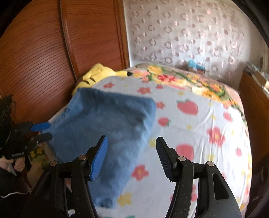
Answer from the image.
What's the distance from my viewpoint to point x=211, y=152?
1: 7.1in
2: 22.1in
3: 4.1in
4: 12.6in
1
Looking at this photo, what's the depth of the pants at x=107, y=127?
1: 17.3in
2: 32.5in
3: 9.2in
3
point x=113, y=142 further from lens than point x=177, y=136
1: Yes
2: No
2
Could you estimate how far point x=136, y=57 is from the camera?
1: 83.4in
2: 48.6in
1
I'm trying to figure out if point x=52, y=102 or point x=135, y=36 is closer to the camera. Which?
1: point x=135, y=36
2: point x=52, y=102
2
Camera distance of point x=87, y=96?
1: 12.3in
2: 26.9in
1
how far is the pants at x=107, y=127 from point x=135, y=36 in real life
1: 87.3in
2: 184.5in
1
